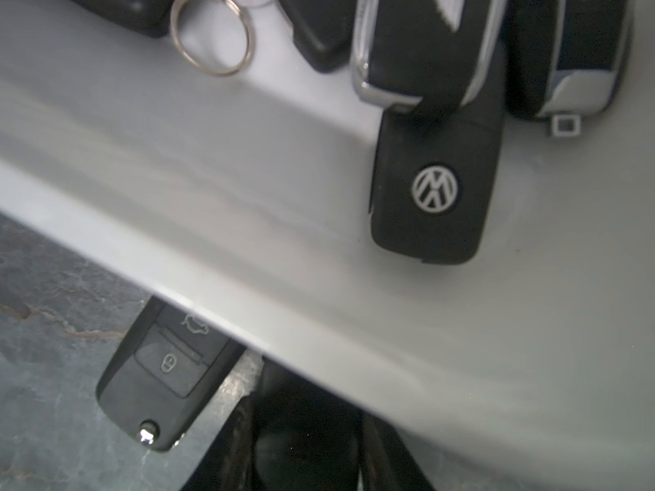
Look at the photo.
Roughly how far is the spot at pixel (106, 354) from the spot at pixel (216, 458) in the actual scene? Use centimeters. 6.8
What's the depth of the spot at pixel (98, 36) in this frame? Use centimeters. 9.8
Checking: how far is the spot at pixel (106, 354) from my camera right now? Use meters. 0.099
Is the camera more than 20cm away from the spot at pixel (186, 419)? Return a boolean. False
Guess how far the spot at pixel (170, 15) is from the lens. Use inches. 3.6
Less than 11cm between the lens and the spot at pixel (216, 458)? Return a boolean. True
